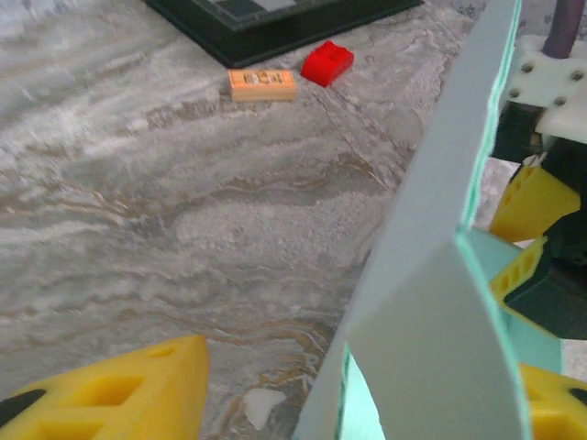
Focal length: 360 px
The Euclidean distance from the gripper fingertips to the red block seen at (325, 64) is 33.0 centimetres.
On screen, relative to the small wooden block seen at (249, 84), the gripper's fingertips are lower.
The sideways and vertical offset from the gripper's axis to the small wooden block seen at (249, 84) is 4.8 centimetres to the left and 4.2 centimetres up.
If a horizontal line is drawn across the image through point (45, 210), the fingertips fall below it.
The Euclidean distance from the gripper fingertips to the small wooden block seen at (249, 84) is 28.6 centimetres.
